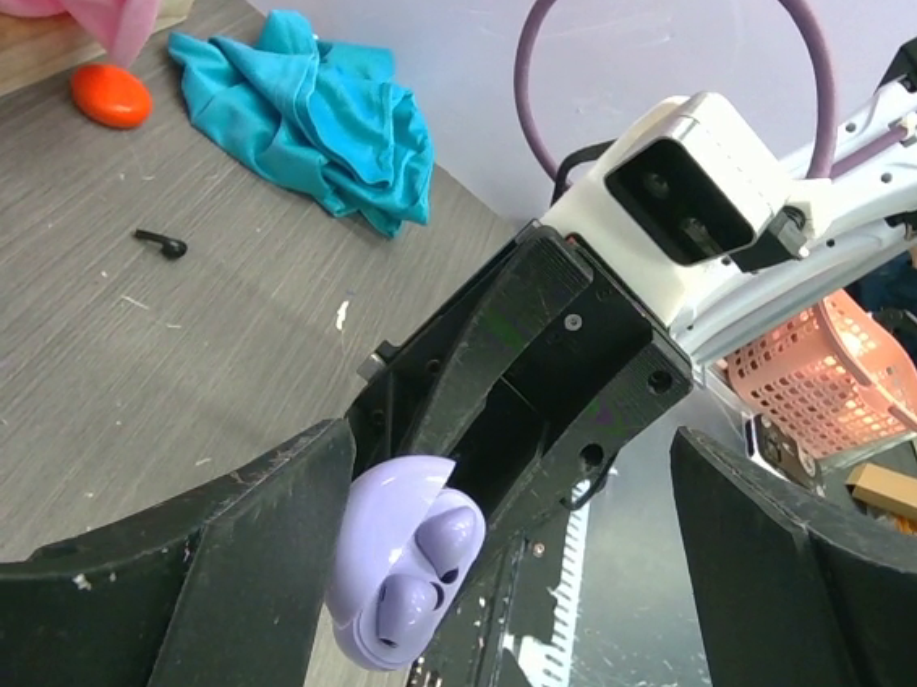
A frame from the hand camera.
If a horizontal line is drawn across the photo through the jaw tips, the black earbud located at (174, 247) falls above it.
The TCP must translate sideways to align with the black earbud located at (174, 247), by 23.3 centimeters left.
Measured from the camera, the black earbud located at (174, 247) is 42.8 centimeters away.
